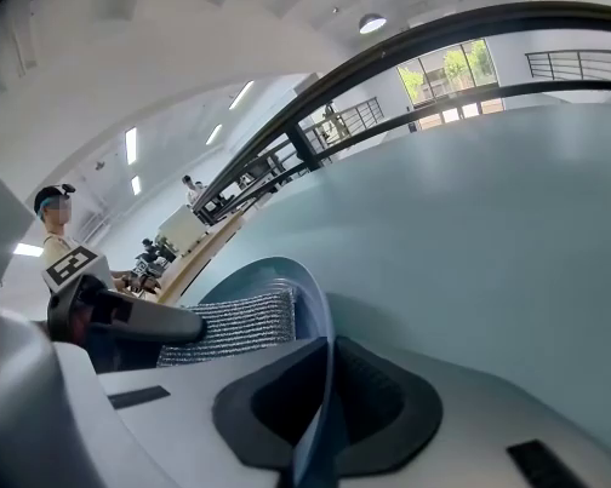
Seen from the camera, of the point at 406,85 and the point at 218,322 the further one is the point at 406,85.
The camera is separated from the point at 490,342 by 0.058m.
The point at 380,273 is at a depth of 0.143m.
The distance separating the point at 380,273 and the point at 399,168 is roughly 0.224m.
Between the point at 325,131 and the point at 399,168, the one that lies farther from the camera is the point at 325,131.
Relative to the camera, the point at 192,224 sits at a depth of 1.227m.
